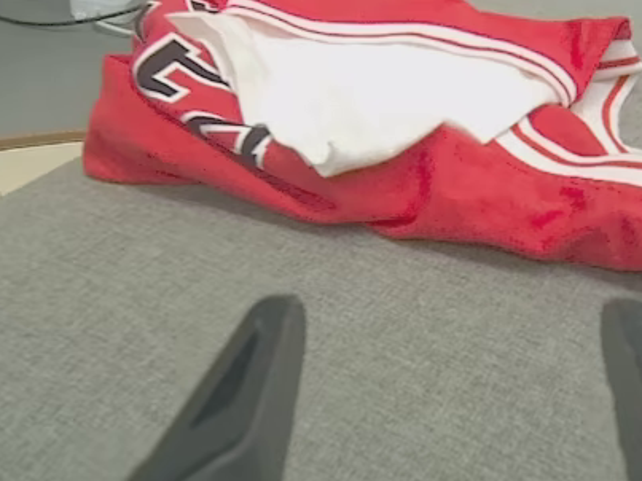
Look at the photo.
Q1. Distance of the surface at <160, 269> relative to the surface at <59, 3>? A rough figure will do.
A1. Approx. 158 centimeters.

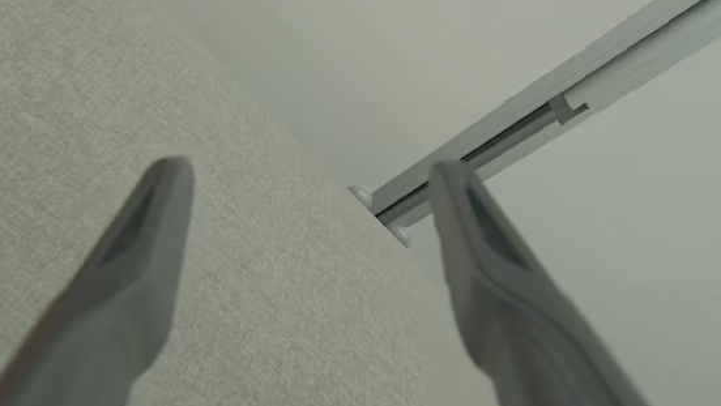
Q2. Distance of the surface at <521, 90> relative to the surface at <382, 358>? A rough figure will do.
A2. Approx. 45 centimeters.

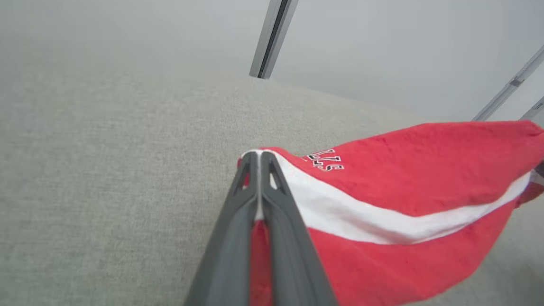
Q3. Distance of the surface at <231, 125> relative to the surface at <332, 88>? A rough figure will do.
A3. Approx. 63 centimeters.

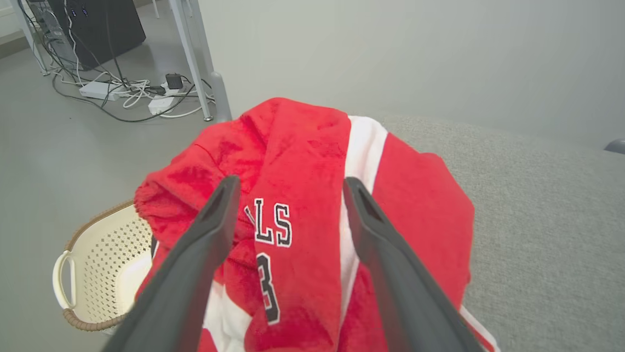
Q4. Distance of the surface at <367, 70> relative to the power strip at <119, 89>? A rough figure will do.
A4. Approx. 130 centimeters.

